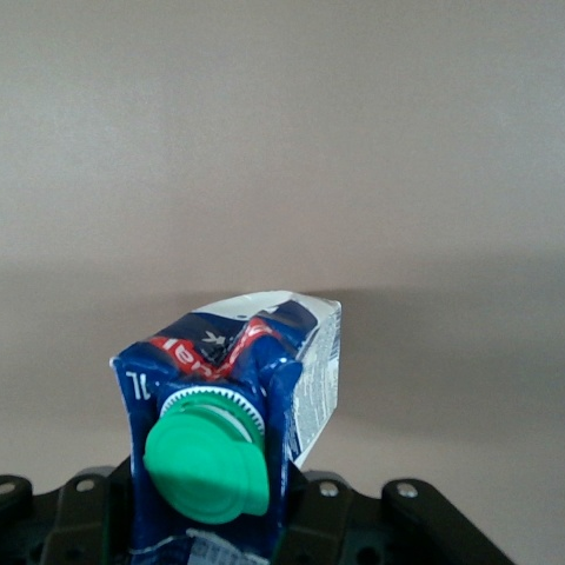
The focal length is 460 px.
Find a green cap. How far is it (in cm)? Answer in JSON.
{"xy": [205, 465], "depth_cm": 11.4}
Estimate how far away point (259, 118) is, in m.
0.29
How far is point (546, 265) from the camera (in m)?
0.28
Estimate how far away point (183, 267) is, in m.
0.32
